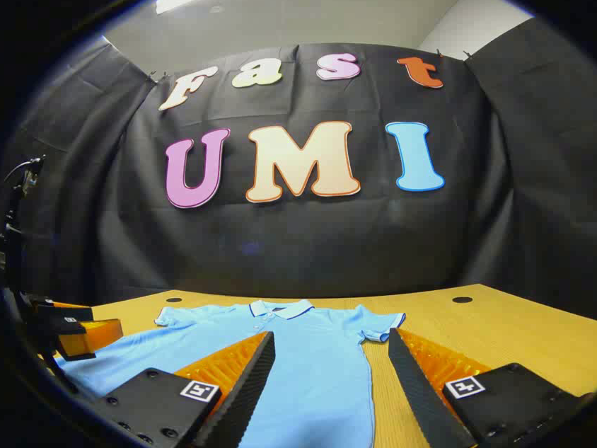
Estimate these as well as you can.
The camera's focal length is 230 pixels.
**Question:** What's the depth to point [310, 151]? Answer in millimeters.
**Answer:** The camera is 714 millimeters from point [310, 151].

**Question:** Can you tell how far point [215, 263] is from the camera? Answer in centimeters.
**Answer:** That's 72.6 centimeters.

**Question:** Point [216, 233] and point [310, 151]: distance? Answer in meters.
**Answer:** Straight line: 0.434 meters.

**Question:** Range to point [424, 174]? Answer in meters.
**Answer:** 0.633 meters, roughly.

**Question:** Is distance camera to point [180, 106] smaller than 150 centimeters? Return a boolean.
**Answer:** True

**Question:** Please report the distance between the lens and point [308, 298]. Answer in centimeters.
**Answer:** Estimated at 68.6 centimeters.

